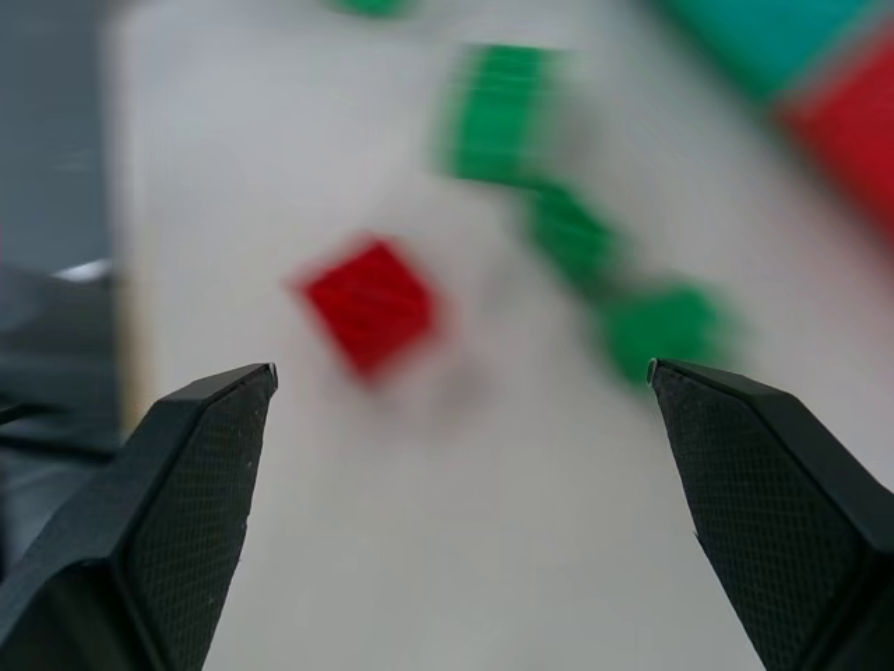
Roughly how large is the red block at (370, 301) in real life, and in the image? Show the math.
Real size ≈ 3.3 cm
Edges: (341, 260), (406, 351)
Apparent size = sqrt((406 - 341)^2 + (351 - 260)^2) = 112 px
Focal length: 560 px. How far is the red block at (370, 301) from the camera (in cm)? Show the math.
Depth = focal length * real size / apparent size = 560 * 3.3 / 112 = 16.5 cm
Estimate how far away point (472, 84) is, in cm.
19.9
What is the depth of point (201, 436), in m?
0.070
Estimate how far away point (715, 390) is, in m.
0.082
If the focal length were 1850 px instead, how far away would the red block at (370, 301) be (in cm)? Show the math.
Depth = focal length * real size / apparent size = 1850 * 3.3 / 112 = 54.5 cm
